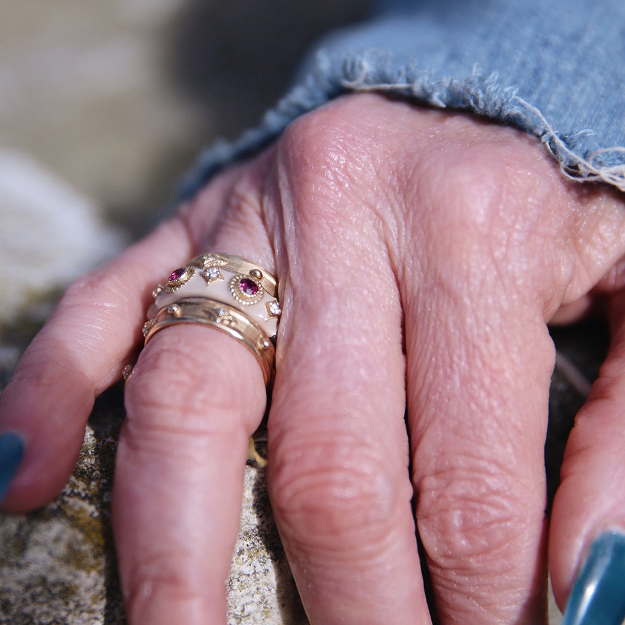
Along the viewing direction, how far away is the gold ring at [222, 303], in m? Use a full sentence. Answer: The distance from the camera to the gold ring at [222, 303] is 0.171 meters.
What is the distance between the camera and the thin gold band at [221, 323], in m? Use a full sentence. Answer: From where the picture was taken, the thin gold band at [221, 323] is about 0.168 meters away.
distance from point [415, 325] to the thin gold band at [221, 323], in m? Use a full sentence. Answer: The Euclidean distance from point [415, 325] to the thin gold band at [221, 323] measures 0.032 meters.
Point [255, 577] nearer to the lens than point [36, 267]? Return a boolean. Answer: true
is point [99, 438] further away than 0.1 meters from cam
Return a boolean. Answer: true
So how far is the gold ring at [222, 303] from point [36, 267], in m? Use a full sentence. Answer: In the real scene, the gold ring at [222, 303] and point [36, 267] are separated by 0.081 meters, point to point.
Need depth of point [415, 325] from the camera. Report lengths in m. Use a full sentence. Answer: Point [415, 325] appears at a camera distance of 0.171 meters.
